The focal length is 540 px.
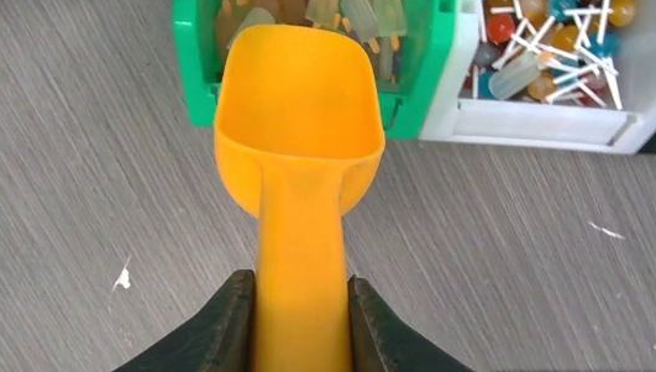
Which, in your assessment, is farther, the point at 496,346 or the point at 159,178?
the point at 496,346

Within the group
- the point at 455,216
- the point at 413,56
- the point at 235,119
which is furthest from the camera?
the point at 455,216

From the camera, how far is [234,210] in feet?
1.02

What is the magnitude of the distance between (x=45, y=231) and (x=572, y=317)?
32.3 centimetres

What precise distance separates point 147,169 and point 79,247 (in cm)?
6.1

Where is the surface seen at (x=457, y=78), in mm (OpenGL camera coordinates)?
(59, 49, -251)

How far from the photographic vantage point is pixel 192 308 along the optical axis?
31.3 cm

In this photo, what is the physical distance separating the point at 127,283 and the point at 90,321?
0.107 ft

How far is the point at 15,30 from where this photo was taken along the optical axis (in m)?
0.30

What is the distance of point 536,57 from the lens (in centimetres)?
28.3

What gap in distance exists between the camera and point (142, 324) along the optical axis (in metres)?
0.31

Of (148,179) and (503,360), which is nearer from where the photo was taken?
(148,179)

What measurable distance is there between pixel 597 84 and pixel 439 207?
0.348ft

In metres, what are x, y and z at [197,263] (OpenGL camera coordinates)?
(-0.078, -0.046, -0.312)

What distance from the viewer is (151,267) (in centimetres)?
31.0

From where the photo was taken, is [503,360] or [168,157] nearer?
[168,157]

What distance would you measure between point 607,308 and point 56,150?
34.5 cm

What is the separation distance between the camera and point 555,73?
292mm

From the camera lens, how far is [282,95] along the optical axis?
0.21 meters

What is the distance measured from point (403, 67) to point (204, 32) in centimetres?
10.3

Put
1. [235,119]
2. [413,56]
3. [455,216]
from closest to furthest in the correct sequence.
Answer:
[235,119], [413,56], [455,216]

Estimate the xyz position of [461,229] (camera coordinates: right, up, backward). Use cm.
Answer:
(8.0, -2.6, -32.3)

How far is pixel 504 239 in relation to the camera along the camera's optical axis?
325 mm
